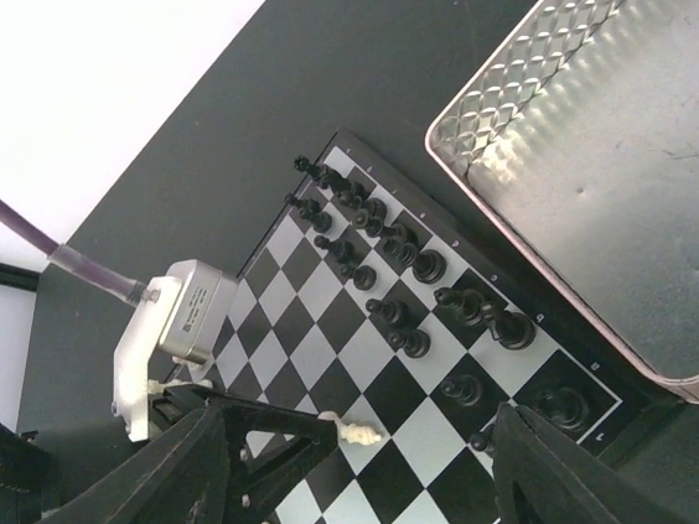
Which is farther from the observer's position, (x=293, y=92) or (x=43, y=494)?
(x=293, y=92)

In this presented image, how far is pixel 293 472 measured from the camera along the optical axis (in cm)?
24.2

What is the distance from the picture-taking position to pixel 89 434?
0.196m

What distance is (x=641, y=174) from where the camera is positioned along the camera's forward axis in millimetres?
224

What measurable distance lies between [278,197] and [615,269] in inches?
11.01

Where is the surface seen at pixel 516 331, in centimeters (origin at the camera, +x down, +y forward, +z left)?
(3.1, 21.8, -7.5)

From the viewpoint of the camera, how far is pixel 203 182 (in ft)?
1.727

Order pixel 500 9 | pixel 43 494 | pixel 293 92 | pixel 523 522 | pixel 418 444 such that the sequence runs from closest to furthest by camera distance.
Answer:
1. pixel 523 522
2. pixel 43 494
3. pixel 418 444
4. pixel 500 9
5. pixel 293 92

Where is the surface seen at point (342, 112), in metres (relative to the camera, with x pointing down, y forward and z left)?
(-0.122, 0.397, 0.006)

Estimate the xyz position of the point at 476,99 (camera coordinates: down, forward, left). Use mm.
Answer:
(-86, 256, -67)

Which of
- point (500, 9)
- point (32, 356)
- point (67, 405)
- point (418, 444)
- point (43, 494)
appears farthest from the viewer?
point (32, 356)

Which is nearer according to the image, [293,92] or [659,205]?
[659,205]

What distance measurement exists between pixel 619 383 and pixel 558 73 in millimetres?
172

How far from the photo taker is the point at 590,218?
23.2cm

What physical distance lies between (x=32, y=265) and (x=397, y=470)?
2.954ft

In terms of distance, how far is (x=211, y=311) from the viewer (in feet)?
0.676

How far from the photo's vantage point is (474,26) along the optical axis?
32.7 centimetres

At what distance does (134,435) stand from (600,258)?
0.217m

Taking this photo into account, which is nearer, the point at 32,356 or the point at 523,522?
the point at 523,522

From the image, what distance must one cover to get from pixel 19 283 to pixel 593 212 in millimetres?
980

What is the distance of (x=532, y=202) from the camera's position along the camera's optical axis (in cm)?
25.5

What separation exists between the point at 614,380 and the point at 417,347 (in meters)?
0.093

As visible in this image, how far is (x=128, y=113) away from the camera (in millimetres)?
676
